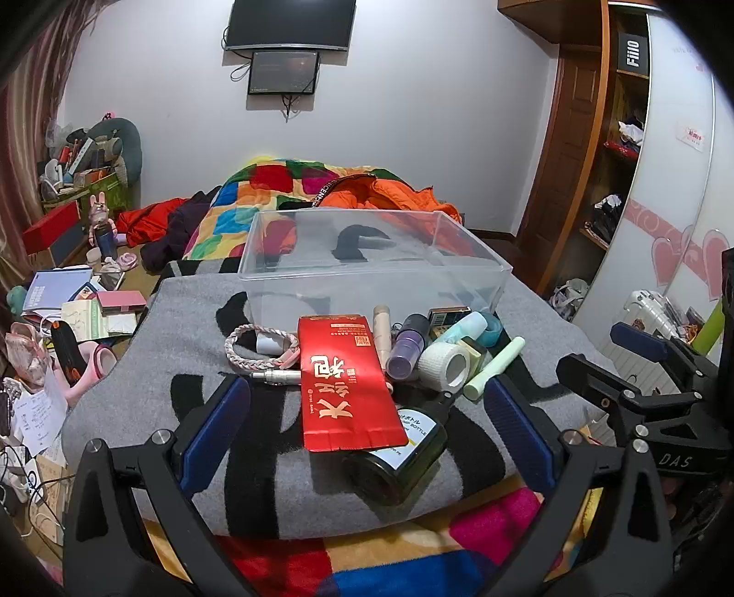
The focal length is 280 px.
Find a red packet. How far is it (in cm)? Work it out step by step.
Pixel: (344, 381)
Edges: (300, 385), (385, 379)
Apparent span = sqrt((385 - 300)^2 + (385 - 379)^2) = 85 px
Real span: about 5.4 cm
Depth = focal length * real span / apparent span = 280 * 5.4 / 85 = 17.8 cm
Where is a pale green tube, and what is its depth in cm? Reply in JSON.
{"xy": [493, 368], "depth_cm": 22.4}
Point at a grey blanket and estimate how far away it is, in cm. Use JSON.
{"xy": [138, 391], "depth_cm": 17.0}
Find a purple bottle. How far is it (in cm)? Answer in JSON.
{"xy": [406, 352], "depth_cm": 19.8}
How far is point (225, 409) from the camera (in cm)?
8.2
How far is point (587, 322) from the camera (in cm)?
111.4
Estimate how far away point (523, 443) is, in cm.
7.1
